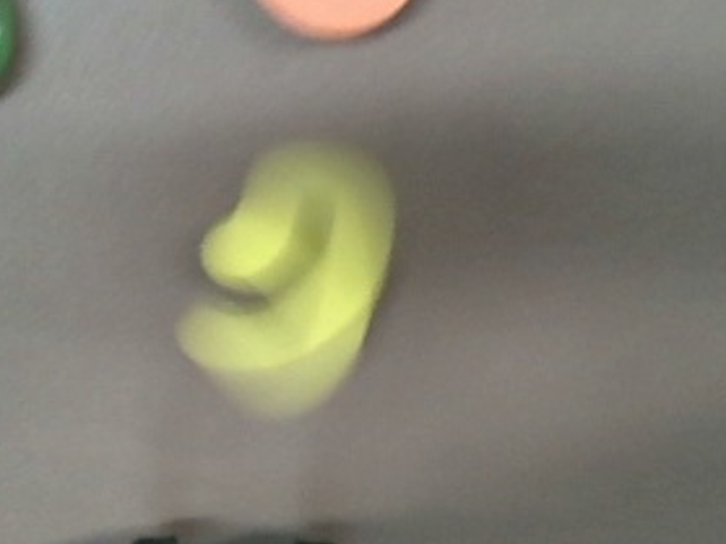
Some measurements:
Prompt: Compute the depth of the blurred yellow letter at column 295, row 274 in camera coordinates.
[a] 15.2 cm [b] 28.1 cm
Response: a

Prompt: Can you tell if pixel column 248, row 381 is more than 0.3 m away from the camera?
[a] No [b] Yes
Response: a

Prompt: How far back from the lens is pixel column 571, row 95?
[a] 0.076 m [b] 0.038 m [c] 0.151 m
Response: c

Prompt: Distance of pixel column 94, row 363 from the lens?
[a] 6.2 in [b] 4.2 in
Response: a

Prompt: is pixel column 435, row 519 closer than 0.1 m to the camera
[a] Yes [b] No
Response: b

